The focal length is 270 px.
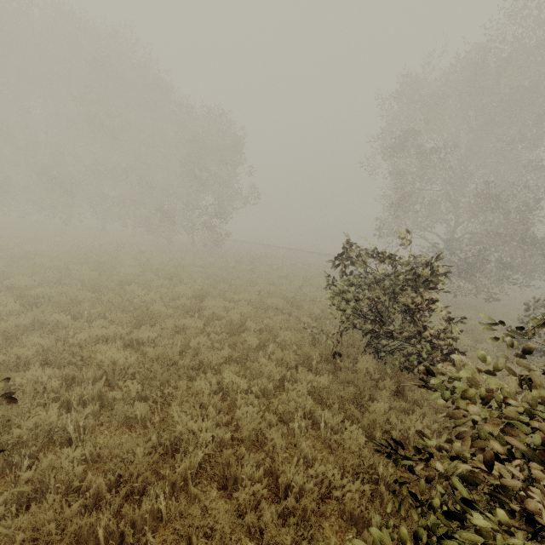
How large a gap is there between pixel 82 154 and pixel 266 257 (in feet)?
63.2

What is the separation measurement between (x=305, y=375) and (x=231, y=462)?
275 cm

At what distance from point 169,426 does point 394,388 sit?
15.8ft

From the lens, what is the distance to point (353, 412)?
15.9 ft

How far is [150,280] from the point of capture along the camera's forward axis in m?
12.1

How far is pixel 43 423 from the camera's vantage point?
12.1 feet

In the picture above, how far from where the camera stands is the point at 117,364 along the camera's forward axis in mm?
5074

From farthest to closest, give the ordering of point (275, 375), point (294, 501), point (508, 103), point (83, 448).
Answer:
point (508, 103)
point (275, 375)
point (83, 448)
point (294, 501)

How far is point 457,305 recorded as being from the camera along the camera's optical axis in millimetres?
16594

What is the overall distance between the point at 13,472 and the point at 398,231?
750cm

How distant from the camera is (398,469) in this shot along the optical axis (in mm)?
4352

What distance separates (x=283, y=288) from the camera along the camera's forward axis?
46.5 ft

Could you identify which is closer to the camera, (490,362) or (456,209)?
(490,362)

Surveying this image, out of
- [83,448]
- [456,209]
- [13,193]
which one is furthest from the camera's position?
[13,193]

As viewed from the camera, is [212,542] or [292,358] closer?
[212,542]

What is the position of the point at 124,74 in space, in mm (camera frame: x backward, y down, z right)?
(-20266, -14724, -10988)

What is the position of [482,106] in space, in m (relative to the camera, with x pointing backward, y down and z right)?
(-16.47, -10.06, 12.69)

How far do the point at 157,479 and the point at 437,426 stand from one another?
15.7 feet

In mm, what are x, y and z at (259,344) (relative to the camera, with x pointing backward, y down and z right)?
(-7812, 2063, -378)

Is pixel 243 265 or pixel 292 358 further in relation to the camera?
pixel 243 265

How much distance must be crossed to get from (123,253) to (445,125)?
2411 cm

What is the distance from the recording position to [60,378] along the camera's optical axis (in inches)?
190

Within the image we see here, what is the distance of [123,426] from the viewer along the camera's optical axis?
4.35 meters
